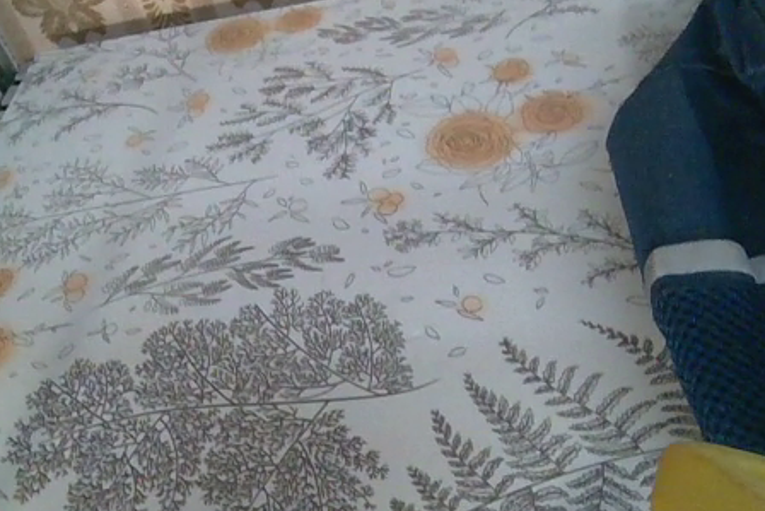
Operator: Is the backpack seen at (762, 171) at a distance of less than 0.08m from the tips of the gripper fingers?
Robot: no
